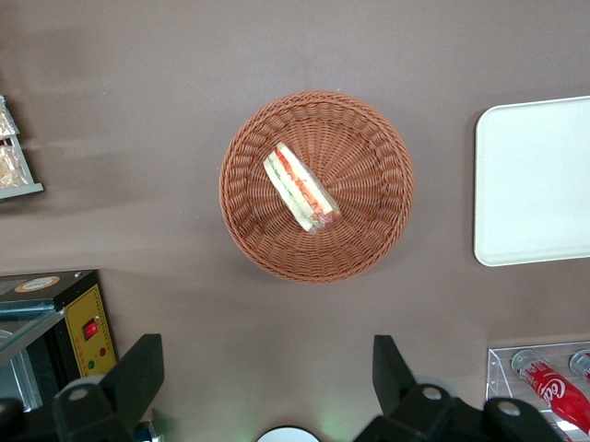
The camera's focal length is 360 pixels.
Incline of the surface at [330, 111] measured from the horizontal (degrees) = 63
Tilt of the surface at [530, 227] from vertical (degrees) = 90
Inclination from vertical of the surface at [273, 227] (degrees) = 88
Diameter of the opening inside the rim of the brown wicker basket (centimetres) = 27.3
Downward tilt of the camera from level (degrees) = 76
